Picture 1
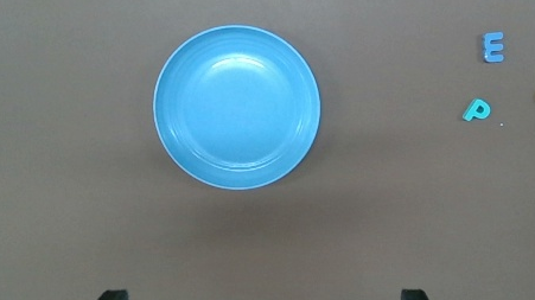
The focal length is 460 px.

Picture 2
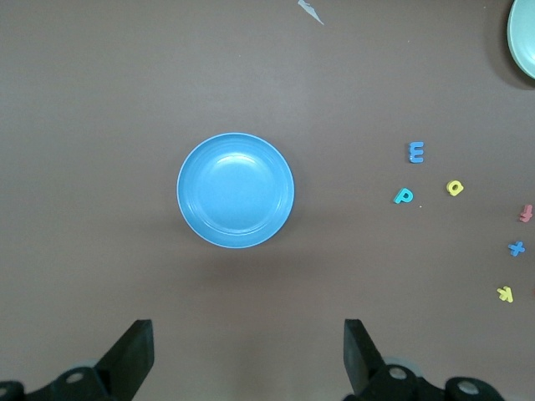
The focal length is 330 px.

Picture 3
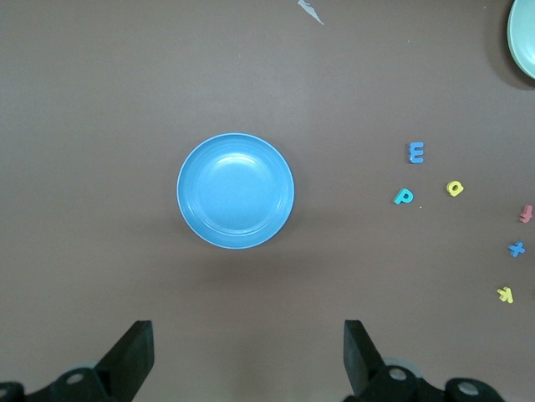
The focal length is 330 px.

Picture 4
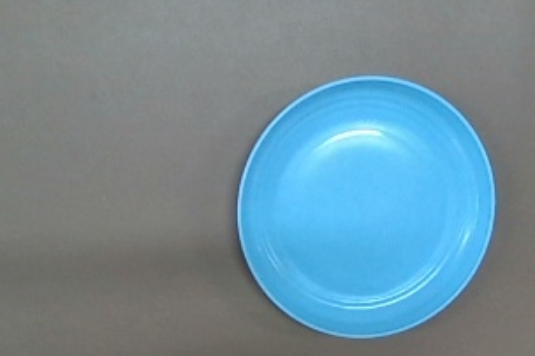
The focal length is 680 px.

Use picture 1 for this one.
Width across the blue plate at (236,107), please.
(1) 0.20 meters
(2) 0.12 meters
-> (1) 0.20 meters
